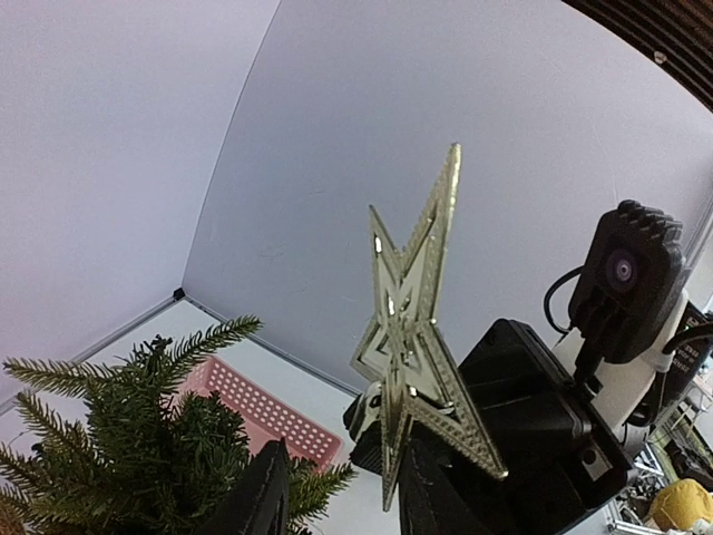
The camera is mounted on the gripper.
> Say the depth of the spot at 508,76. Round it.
around 62 cm
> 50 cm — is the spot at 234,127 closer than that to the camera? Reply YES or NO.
NO
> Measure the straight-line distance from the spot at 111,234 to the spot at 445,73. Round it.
around 67 cm
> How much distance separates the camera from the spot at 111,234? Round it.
around 57 cm
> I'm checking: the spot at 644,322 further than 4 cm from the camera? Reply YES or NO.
YES
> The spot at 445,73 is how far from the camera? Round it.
around 64 cm
